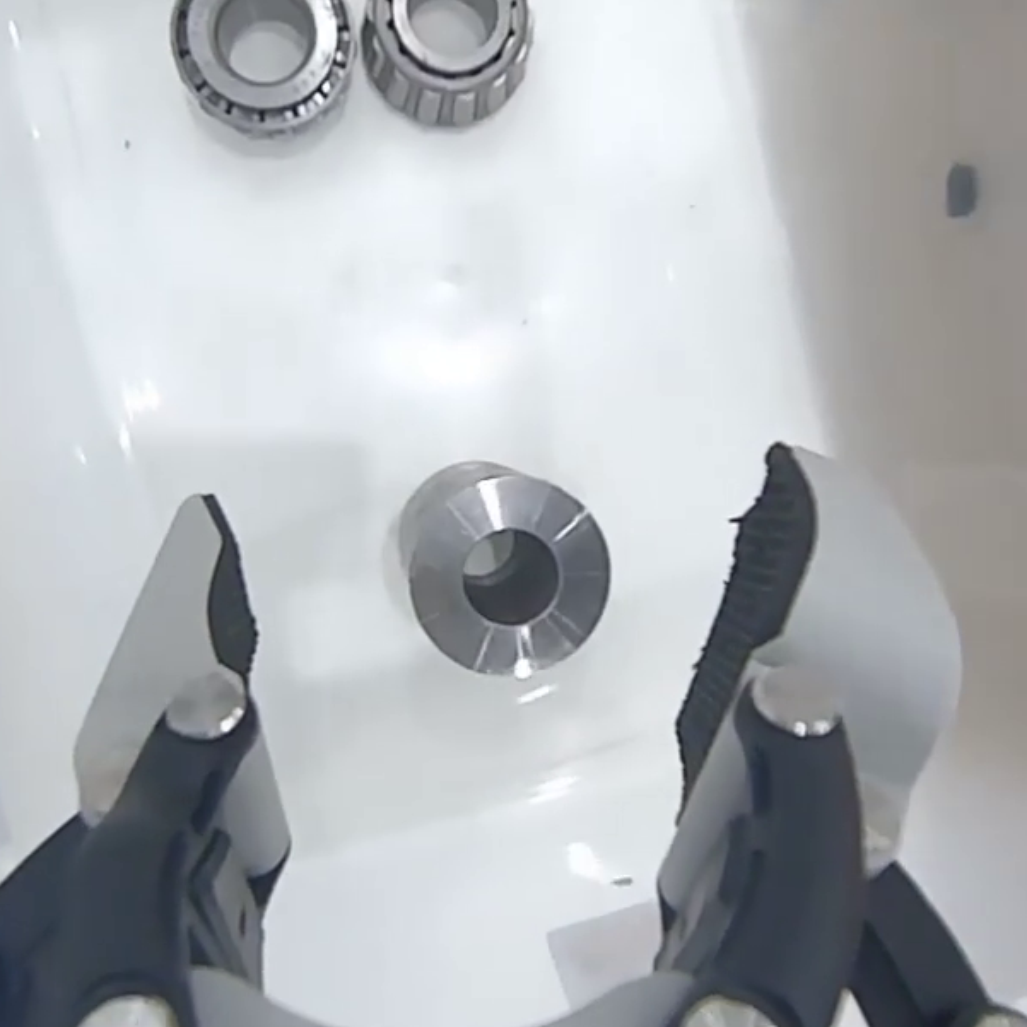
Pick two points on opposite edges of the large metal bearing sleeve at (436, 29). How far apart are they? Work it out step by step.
True size: about 3.6 cm
Endpoints: (364, 29), (530, 29)
Apparent size = 530 - 364 = 166 px
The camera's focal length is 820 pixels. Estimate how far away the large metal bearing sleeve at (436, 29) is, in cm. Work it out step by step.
Depth = focal length * true size / apparent size = 820 * 3.6 / 166 = 17.8 cm
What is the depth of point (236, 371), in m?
0.189
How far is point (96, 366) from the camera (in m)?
0.185
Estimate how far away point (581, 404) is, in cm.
19.9
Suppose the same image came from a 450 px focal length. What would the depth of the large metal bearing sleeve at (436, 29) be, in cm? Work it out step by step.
Depth = focal length * true size / apparent size = 450 * 3.6 / 166 = 9.8 cm
